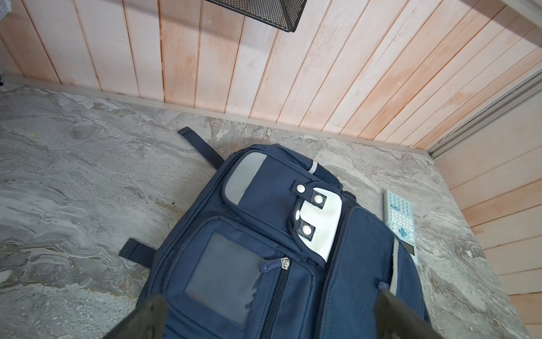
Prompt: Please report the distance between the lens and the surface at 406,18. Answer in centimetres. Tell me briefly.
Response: In this image, the depth of the surface at 406,18 is roughly 43.0 cm.

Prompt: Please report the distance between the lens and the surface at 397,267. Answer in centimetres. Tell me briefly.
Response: In this image, the depth of the surface at 397,267 is roughly 33.4 cm.

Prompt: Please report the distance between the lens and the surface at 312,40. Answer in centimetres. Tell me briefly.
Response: In this image, the depth of the surface at 312,40 is roughly 43.1 cm.

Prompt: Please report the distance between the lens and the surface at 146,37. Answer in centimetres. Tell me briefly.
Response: In this image, the depth of the surface at 146,37 is roughly 37.8 cm.

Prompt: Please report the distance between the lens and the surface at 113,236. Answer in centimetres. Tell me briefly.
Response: In this image, the depth of the surface at 113,236 is roughly 30.7 cm.

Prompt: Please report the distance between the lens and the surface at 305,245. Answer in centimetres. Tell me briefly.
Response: In this image, the depth of the surface at 305,245 is roughly 28.9 cm.

